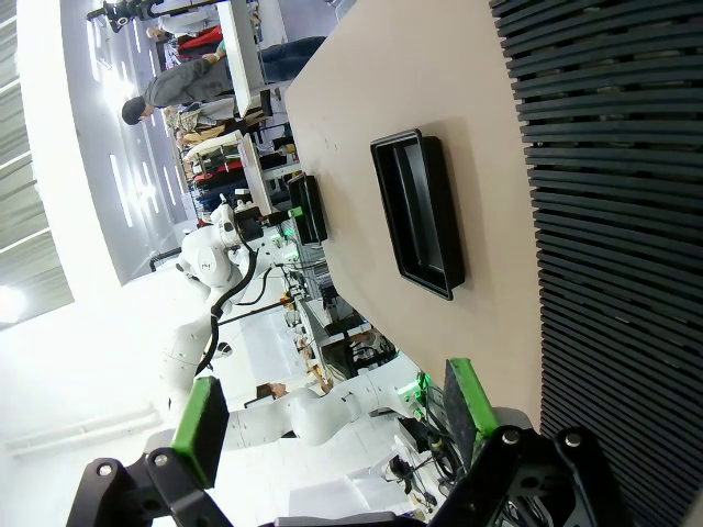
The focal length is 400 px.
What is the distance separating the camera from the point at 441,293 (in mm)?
461

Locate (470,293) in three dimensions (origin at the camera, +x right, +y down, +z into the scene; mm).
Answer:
(136, 25, 447)

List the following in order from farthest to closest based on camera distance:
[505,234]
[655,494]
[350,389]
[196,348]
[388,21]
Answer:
1. [350,389]
2. [196,348]
3. [388,21]
4. [505,234]
5. [655,494]

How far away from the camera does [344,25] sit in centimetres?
51.2

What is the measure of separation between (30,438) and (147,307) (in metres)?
2.490

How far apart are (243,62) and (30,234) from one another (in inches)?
129.36

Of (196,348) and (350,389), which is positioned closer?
(196,348)

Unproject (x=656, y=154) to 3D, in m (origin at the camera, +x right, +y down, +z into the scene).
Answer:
(0.161, -0.063, 0.162)

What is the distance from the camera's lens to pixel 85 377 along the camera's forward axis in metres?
3.590

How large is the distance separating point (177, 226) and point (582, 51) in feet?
26.272

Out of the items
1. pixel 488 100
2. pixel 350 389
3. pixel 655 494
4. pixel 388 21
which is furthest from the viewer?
pixel 350 389

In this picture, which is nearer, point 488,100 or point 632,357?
point 632,357

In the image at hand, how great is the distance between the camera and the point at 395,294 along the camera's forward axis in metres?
0.692

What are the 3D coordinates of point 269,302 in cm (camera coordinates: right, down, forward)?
(-65.5, 23.9, 307.8)

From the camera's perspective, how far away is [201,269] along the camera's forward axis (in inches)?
41.11

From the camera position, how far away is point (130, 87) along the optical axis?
17.194 feet

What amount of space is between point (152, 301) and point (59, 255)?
1137 mm

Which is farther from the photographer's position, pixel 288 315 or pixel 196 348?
pixel 288 315

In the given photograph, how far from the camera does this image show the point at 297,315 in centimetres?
293.6

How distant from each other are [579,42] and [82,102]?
185.69 inches

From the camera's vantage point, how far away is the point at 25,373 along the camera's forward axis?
3.312 meters

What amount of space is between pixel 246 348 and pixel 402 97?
2.753m

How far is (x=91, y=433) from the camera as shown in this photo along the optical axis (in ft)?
11.998
